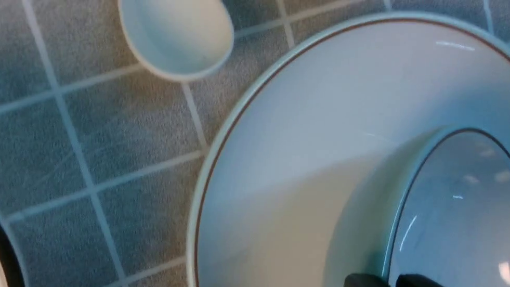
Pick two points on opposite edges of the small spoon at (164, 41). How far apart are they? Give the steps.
Physical size ≈ 3.7 cm
Endpoints: (126, 41), (234, 41)
Apparent size = 234 - 126 = 108 px
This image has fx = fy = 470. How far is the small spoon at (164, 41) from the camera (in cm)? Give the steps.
Distance = focal length × physical size / apparent size = 470 × 3.7 / 108 = 16.1 cm
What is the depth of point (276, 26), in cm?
18.8
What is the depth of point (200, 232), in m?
0.170
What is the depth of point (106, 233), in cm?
18.2
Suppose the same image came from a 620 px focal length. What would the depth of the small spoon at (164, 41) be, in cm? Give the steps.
Distance = focal length × physical size / apparent size = 620 × 3.7 / 108 = 21.2 cm
